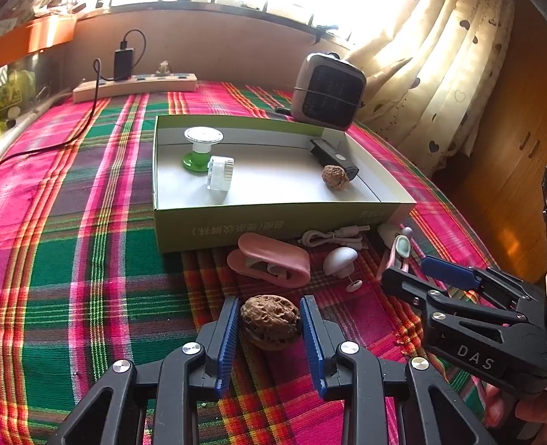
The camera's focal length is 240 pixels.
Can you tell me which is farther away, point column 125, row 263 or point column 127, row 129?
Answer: point column 127, row 129
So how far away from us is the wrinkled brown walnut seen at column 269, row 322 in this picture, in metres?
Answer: 0.098
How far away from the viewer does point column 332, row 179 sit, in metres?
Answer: 0.228
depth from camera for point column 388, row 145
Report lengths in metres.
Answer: 0.495
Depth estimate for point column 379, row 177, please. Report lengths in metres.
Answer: 0.259
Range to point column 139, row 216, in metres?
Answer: 0.151
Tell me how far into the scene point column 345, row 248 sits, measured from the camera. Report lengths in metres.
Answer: 0.153
